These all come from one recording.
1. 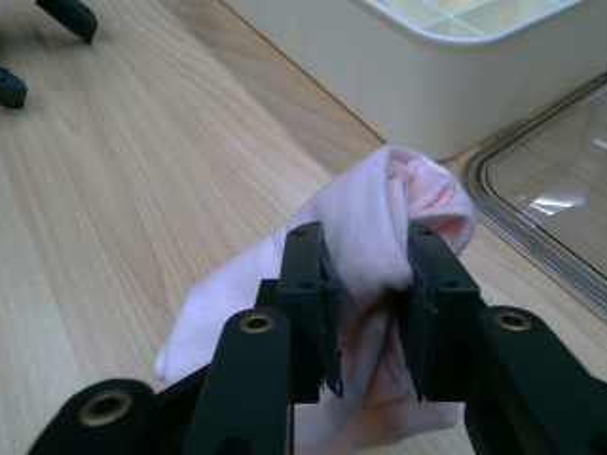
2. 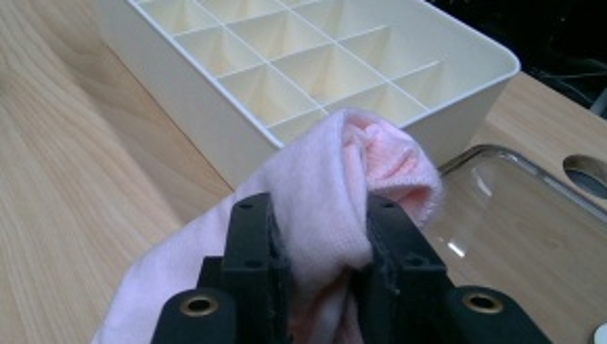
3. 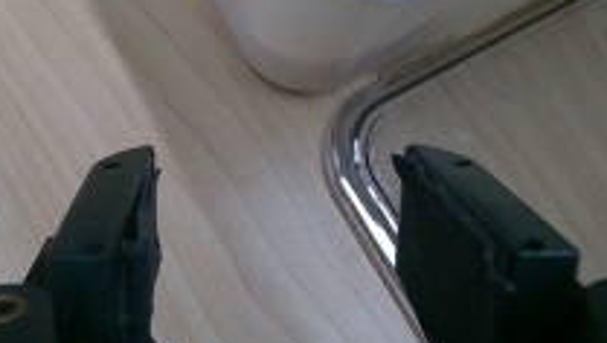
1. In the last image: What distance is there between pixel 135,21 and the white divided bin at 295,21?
7.0 centimetres
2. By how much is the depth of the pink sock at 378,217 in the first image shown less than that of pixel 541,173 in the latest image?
16.4 centimetres
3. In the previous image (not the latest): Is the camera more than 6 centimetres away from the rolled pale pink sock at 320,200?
Yes
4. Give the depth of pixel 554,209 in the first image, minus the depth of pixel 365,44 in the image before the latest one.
-17.3 centimetres
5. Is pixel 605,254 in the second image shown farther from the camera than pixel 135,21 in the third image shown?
Yes
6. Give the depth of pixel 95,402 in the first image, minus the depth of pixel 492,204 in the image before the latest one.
-26.9 centimetres
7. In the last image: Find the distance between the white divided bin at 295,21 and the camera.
17.9 centimetres
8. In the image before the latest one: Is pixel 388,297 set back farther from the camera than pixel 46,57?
No
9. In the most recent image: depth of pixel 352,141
22.7 centimetres
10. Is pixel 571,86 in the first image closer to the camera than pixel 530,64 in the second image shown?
Yes
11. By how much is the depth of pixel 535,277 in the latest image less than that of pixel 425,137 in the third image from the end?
13.7 centimetres
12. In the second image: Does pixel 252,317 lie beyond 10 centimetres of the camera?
No
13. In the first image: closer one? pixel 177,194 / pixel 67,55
Pixel 177,194
